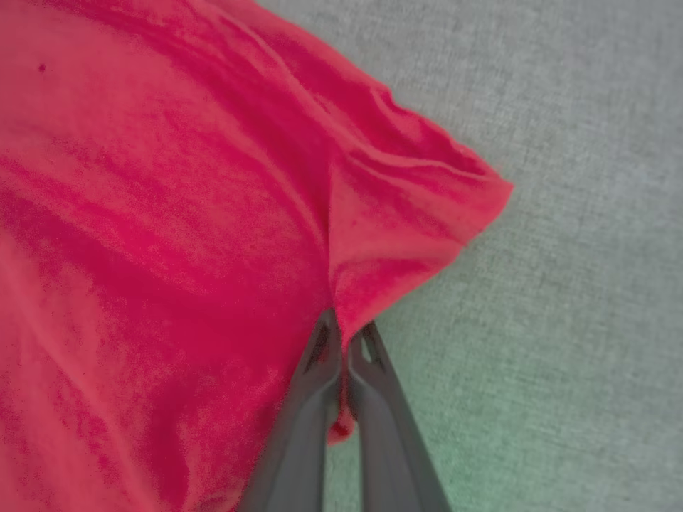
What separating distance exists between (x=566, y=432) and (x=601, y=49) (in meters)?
0.120

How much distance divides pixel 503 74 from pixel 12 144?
15.5 cm

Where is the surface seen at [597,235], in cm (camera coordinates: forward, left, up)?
(10.8, -7.8, 0.6)

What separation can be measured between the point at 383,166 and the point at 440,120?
25 mm

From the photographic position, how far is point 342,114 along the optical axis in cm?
10.2

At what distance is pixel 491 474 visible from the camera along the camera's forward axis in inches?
4.28

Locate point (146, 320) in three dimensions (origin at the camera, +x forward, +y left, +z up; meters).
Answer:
(0.105, 0.060, -0.020)

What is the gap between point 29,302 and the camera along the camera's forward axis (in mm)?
105

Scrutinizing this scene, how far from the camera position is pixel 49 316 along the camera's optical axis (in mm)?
105

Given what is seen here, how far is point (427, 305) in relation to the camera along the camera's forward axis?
106 millimetres

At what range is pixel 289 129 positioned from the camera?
4.01 inches

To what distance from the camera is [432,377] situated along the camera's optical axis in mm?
107

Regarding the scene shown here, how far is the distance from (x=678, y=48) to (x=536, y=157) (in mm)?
61

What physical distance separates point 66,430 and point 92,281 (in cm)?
4.7

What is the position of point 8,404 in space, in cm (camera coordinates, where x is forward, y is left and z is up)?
(10.6, 10.6, -4.8)

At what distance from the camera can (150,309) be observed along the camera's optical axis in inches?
4.15

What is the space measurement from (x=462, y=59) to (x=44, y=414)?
0.170 metres

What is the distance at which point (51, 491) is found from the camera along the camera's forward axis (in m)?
0.104
